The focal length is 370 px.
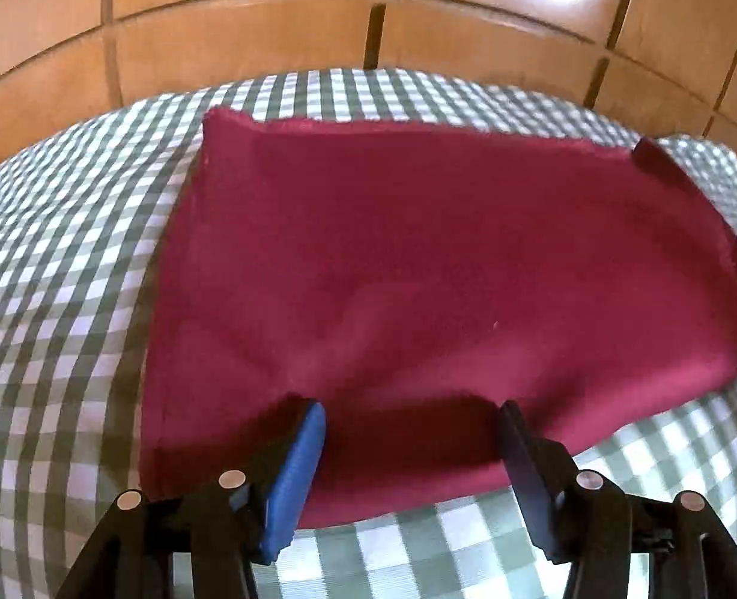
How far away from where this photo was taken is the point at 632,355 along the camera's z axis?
0.131 metres

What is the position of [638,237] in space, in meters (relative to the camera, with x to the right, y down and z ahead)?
(0.159, -0.039, 0.177)

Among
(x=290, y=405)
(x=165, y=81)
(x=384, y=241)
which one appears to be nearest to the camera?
(x=290, y=405)

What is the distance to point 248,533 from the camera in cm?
6.4

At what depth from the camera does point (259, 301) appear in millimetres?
139

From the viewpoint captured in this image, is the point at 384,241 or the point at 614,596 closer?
the point at 614,596

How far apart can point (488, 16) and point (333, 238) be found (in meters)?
0.466

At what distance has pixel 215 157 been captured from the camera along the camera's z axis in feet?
0.618

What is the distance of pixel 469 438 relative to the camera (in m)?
0.114

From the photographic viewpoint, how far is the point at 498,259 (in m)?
0.158

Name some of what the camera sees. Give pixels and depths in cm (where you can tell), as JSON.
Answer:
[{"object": "dark red garment", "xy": [441, 276], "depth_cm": 15.1}, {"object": "bed", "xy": [50, 288]}]

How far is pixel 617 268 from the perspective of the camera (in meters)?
0.160

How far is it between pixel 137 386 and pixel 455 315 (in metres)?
0.142

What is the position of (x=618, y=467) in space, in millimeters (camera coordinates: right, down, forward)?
(112, 77, 128)

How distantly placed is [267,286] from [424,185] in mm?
98

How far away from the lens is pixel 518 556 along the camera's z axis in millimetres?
105

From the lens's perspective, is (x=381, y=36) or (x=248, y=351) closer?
(x=248, y=351)

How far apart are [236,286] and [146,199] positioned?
0.162 metres
